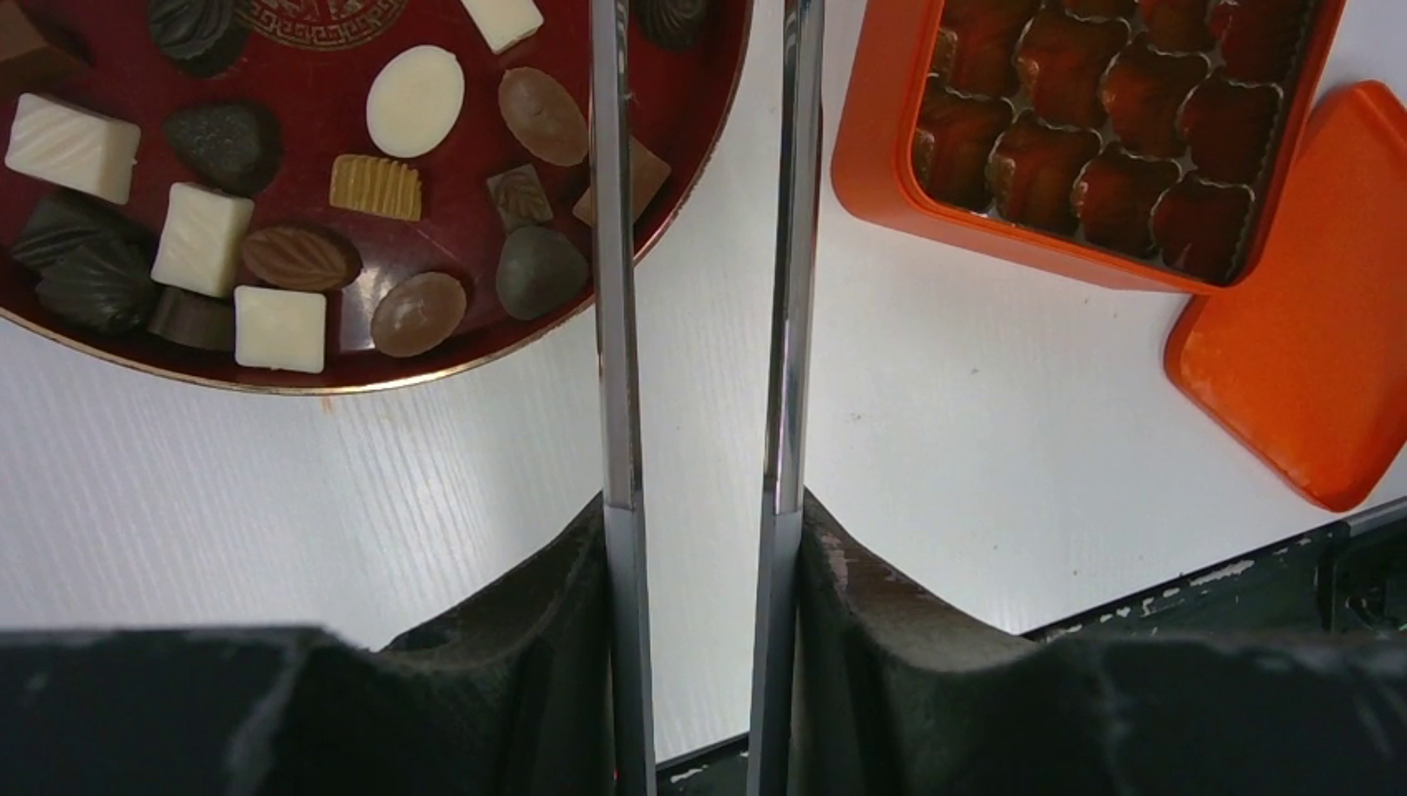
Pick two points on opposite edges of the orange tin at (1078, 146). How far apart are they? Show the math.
True size ≈ 19.8 cm
Edges: (837, 146), (1296, 146)
Apparent size = 1296 − 837 = 459 px
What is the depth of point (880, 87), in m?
0.273
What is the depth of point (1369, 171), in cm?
38.5
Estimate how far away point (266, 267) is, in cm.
23.8
